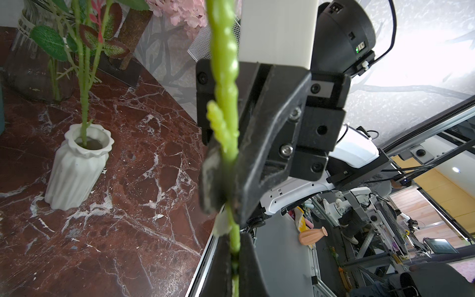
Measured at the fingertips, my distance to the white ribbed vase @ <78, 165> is 0.258 meters.
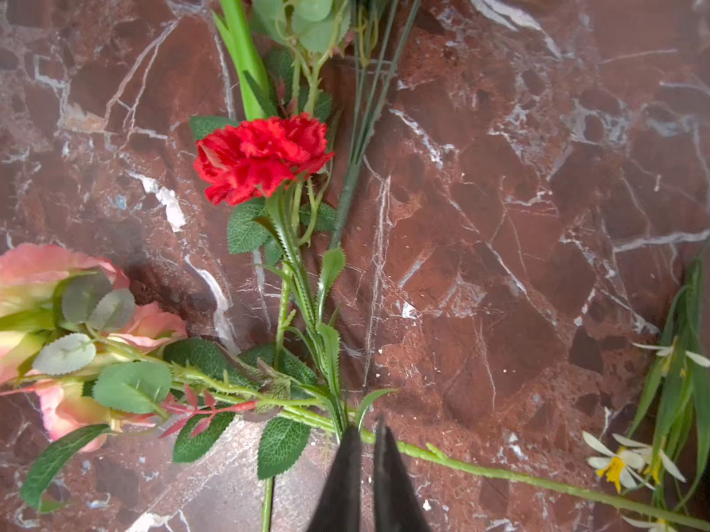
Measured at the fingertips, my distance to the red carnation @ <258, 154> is 0.116 meters.
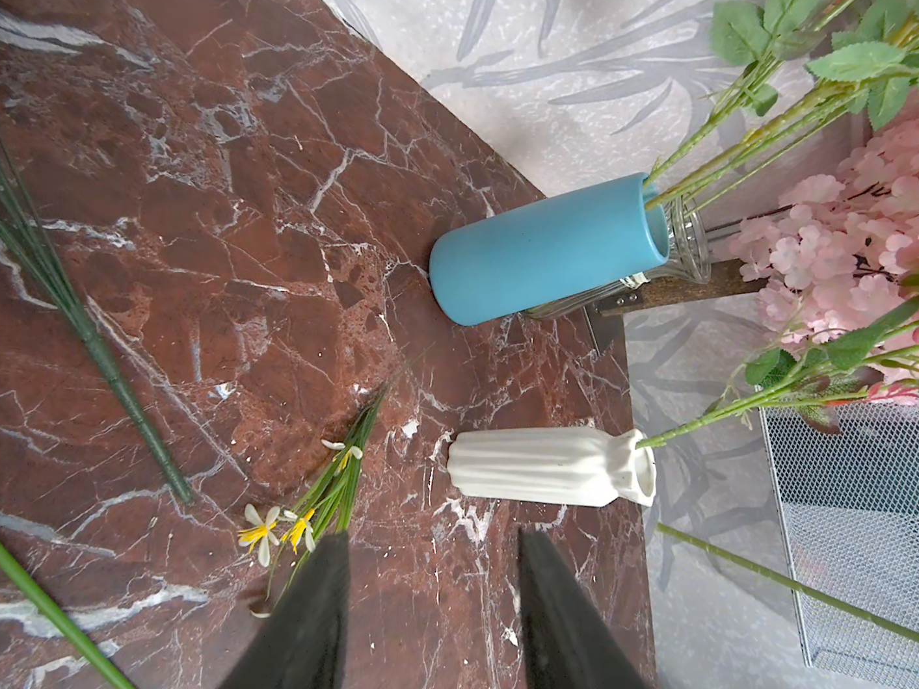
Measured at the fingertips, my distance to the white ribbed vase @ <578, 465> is 0.281 meters.
